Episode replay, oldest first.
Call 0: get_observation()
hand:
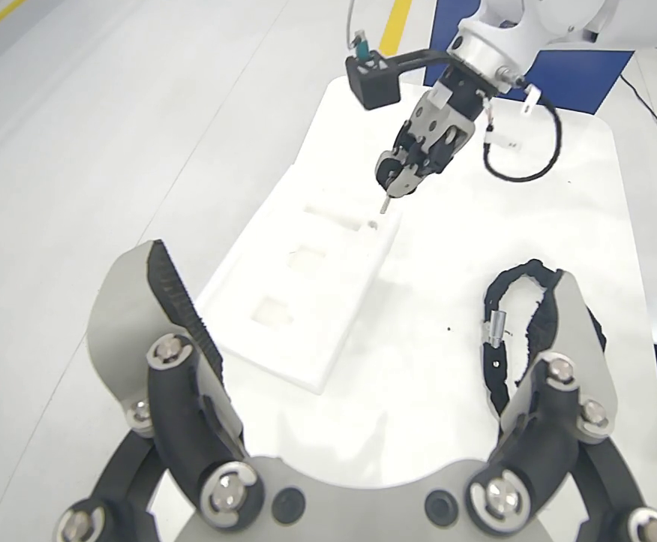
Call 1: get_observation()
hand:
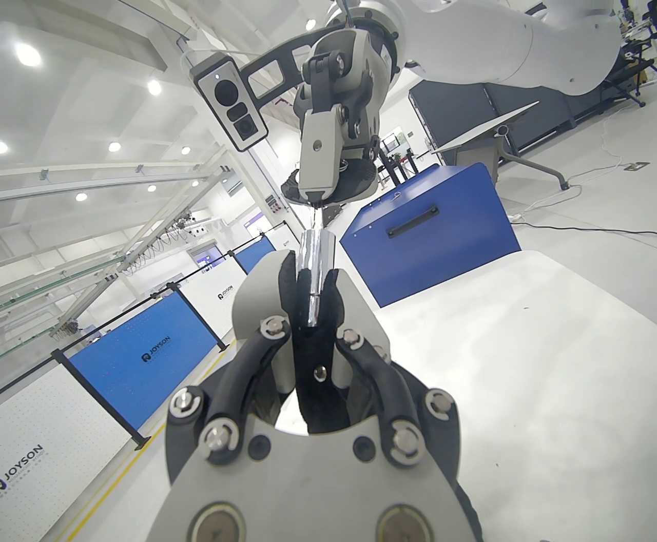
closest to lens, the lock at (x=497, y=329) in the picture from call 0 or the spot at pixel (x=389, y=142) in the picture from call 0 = the lock at (x=497, y=329) in the picture from call 0
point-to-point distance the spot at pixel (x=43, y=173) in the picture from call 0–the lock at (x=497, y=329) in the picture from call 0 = 1798 millimeters
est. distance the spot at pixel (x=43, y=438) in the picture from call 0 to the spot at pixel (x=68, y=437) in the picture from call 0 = 75 millimeters
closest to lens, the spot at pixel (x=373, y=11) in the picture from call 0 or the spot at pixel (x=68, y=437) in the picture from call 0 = the spot at pixel (x=68, y=437) in the picture from call 0
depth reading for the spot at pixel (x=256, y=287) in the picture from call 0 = 510 millimeters
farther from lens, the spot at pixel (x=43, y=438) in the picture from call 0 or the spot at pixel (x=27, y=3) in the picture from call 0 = the spot at pixel (x=27, y=3) in the picture from call 0
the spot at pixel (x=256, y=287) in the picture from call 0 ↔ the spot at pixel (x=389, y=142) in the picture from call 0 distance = 377 millimeters
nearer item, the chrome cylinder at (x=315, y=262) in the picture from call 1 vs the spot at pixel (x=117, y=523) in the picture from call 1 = the chrome cylinder at (x=315, y=262) in the picture from call 1
